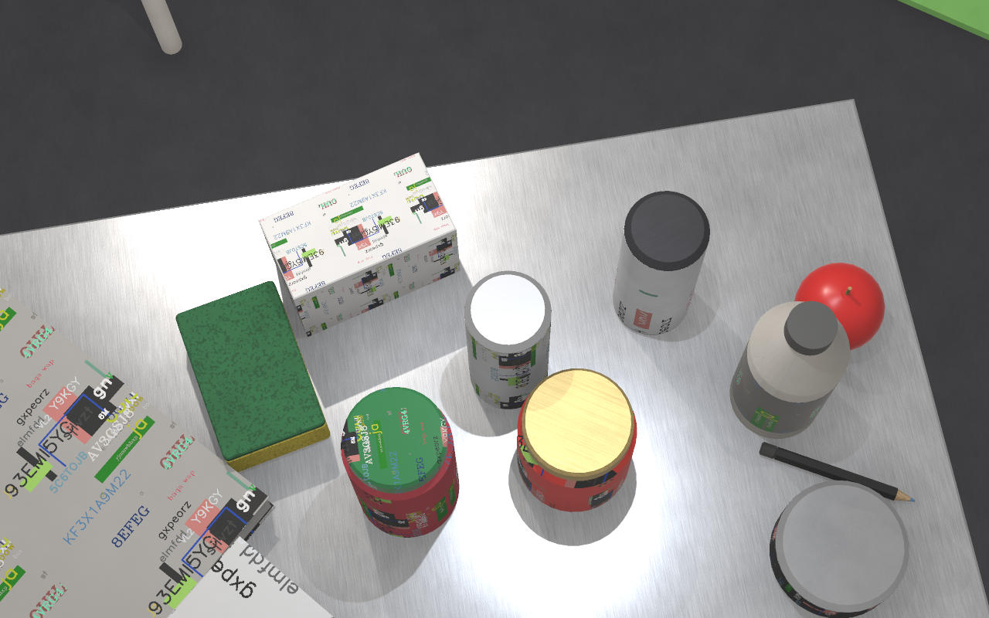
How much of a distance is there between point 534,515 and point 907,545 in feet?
0.790

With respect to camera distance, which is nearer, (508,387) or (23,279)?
(508,387)

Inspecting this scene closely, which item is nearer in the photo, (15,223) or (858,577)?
(858,577)

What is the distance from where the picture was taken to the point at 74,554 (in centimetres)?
106.0

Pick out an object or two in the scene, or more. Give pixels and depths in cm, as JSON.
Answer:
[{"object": "can", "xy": [660, 261], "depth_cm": 100.8}, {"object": "sponge", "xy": [252, 376], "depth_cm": 108.7}]

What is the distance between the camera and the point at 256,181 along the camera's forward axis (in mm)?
2125

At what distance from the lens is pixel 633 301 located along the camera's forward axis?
1.082 metres

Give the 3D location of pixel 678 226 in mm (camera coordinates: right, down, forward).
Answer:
(113, -51, 1016)

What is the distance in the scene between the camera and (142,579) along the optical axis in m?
1.054

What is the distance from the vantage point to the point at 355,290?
109.6 centimetres

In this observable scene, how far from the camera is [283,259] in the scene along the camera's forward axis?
107.1 cm

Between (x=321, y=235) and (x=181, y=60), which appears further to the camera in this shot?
(x=181, y=60)

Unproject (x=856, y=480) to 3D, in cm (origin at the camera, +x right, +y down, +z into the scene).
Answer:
(23.9, 11.3, 109.0)

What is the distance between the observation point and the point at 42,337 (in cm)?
110.8

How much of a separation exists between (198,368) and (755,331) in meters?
0.363

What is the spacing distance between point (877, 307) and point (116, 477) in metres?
0.511

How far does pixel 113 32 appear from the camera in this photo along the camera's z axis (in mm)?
2198

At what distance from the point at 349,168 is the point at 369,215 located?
106.0cm
